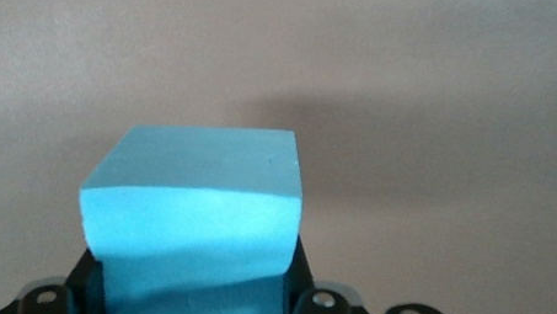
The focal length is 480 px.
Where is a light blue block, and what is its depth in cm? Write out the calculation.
Location: (192, 208)
Endpoints: (94, 253), (293, 253)
Apparent span = 293 − 94 = 199 px
True span ≈ 5.4 cm
Distance = focal length × true span ÷ apparent span = 480 × 5.4 ÷ 199 = 13.0 cm
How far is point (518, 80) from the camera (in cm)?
25.2
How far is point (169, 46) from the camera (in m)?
0.27
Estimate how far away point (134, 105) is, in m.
0.27
